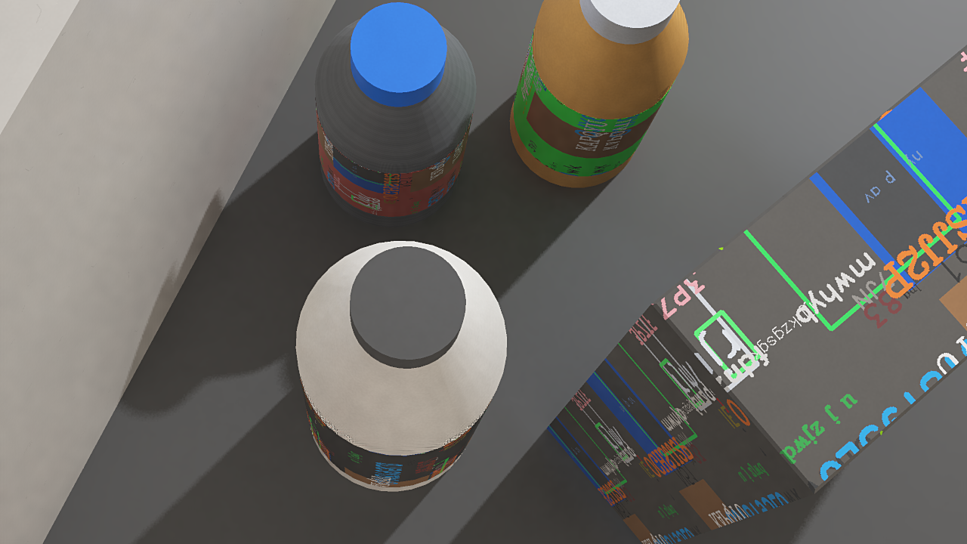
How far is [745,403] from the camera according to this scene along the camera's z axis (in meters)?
0.365

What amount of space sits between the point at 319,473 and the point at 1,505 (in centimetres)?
12.6

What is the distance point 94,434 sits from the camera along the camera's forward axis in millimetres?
548

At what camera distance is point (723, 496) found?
1.408 feet

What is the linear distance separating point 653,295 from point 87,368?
0.699 ft

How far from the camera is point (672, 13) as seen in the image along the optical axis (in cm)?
47.7

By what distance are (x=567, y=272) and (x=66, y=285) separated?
0.704 feet

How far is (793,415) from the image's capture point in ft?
1.198

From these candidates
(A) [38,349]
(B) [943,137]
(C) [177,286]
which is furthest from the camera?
(C) [177,286]

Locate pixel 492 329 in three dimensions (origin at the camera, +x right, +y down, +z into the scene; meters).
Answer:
(0.002, 0.017, 0.444)

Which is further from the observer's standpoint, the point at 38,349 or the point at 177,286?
the point at 177,286

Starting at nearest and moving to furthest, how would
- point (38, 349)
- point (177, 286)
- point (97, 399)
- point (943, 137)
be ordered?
point (943, 137)
point (38, 349)
point (97, 399)
point (177, 286)

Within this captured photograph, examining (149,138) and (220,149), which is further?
(220,149)

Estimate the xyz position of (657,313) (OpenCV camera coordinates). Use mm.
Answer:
(42, 10, 370)

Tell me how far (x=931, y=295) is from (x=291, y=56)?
283 mm

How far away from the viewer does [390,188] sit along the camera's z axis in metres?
0.537

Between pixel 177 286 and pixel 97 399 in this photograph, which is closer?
pixel 97 399

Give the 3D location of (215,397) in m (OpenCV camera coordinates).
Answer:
(-0.098, 0.046, 0.565)

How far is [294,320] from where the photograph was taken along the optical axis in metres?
0.575

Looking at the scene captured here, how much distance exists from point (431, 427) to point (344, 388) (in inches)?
1.09

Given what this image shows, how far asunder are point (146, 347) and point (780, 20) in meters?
0.278

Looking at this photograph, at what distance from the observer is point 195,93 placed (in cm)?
46.9

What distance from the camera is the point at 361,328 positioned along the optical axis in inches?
15.65
